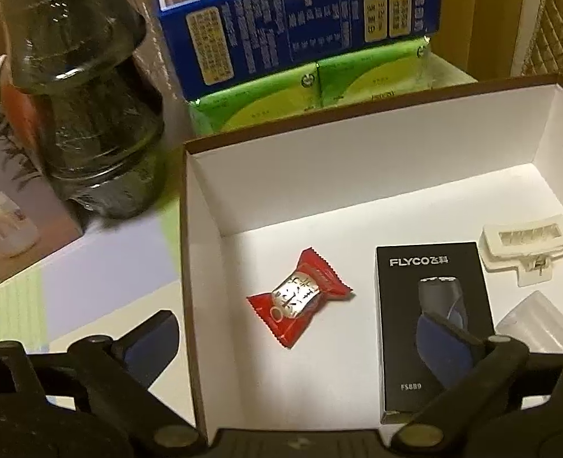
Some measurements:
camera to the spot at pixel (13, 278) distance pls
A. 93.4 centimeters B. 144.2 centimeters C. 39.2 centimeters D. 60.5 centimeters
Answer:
C
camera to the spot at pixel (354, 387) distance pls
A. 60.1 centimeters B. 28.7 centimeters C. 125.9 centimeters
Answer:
B
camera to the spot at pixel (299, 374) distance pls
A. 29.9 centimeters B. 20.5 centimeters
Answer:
A
